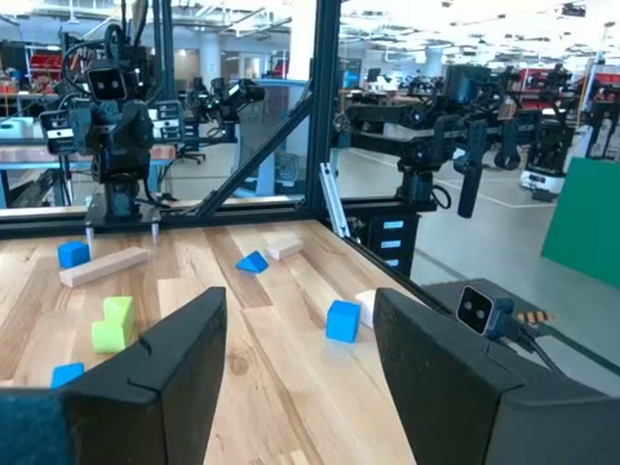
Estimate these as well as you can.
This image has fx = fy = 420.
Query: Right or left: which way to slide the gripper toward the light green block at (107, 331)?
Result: left
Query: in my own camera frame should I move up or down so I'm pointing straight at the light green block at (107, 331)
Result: down
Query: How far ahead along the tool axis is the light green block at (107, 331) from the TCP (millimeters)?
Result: around 252 millimeters
